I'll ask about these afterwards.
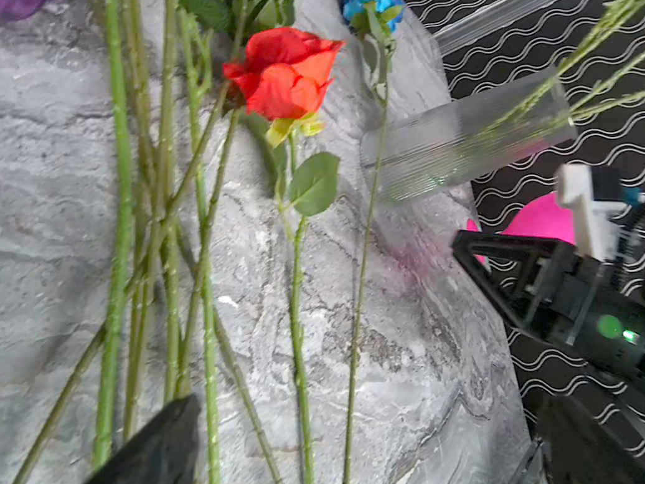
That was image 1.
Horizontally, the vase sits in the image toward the right.
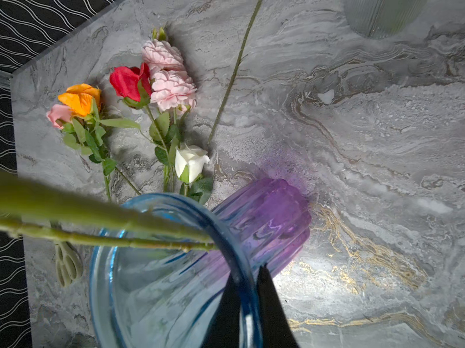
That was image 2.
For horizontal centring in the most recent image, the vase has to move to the right.
